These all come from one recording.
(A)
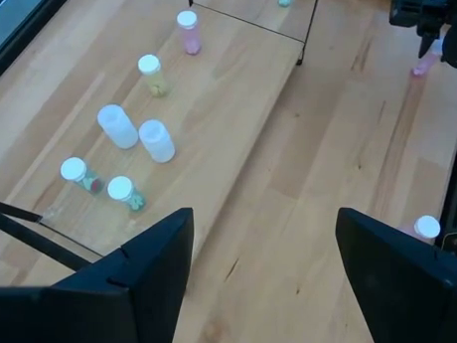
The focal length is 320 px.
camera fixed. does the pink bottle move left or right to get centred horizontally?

left

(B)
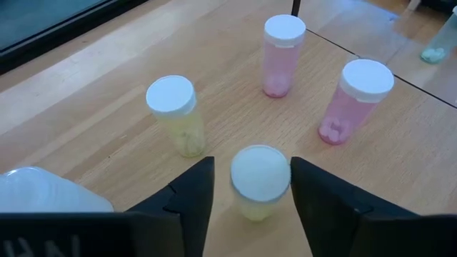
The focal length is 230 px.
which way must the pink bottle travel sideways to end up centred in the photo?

left

